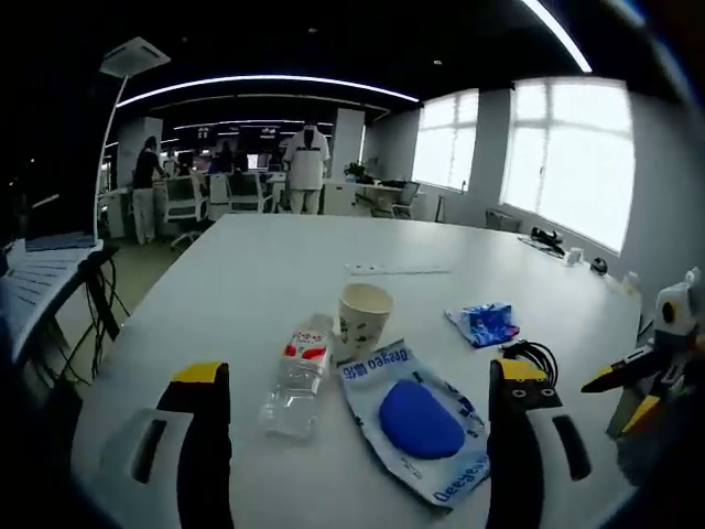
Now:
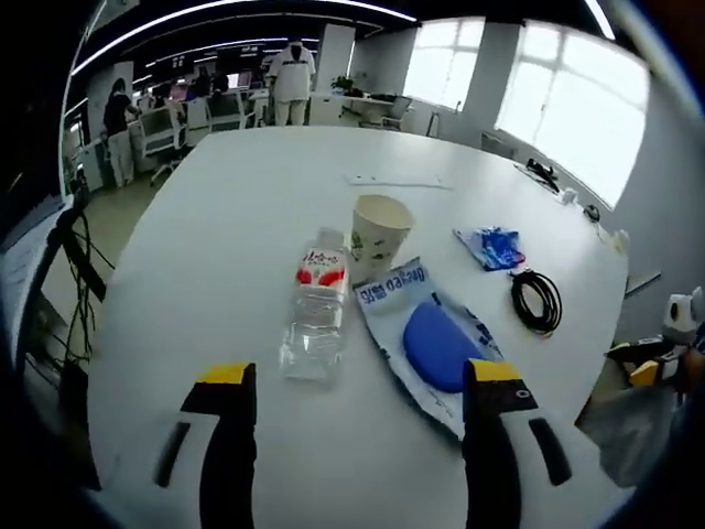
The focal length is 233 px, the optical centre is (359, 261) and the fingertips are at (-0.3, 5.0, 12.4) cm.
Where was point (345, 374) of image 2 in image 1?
[320, 435]
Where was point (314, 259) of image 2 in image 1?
[301, 337]
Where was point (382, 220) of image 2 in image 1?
[364, 306]
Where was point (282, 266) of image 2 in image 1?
[274, 339]
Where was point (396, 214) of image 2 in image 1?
[378, 300]
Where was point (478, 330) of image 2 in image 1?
[460, 403]
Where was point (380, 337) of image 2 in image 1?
[357, 408]
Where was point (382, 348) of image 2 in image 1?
[357, 416]
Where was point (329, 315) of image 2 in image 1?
[308, 382]
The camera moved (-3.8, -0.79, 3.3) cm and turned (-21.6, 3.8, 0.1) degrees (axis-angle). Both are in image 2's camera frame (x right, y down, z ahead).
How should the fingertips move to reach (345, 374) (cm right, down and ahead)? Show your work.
Match in image 1: (320, 435)
Lens distortion: too large to triangulate
Depth by eye: about 19.4 cm
Right of the camera: about -1.3 cm
Down from the camera: about 10.2 cm
Offset = (right, down, depth) - fingertips = (-1.3, 10.2, 19.4) - (-0.3, 5.0, 12.4) = (-1.0, 5.2, 7.0) cm
Between the fingers? no
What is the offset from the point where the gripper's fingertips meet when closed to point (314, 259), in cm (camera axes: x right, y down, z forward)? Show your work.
Match in image 1: (301, 337)
Lens distortion: too large to triangulate
Depth by eye: about 21.6 cm
Right of the camera = (x - centre x) * depth / focal length = (314 - 359) * 21.6 / 233 = -4.2 cm
Down from the camera = (y - centre y) * depth / focal length = (259 - 261) * 21.6 / 233 = -0.2 cm
Offset = (right, down, depth) - fingertips = (-4.2, -0.2, 21.6) - (-0.3, 5.0, 12.4) = (-3.9, -5.2, 9.2) cm
Between the fingers? no
